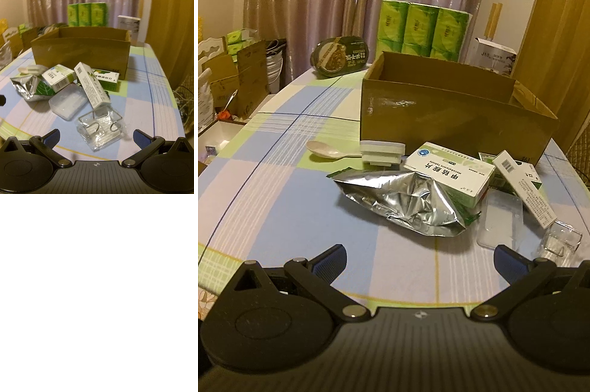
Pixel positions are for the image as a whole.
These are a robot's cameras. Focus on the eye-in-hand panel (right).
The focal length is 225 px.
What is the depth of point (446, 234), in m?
0.239
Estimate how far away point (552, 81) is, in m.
0.773
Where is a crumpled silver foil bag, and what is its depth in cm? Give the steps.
Location: (407, 202)
Edges: (391, 222), (412, 171)
Span in pixels = √((412 - 391)² + (222 - 171)²) = 55 px
Physical span ≈ 6.4 cm
Depth = focal length × physical span / span in pixels = 225 × 6.4 / 55 = 26.2 cm
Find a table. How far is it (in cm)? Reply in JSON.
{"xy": [274, 187], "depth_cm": 27.3}
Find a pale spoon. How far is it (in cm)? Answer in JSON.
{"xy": [329, 151], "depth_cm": 33.9}
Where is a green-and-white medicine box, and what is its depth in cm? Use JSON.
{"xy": [451, 178], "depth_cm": 29.5}
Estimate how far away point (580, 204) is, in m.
0.380
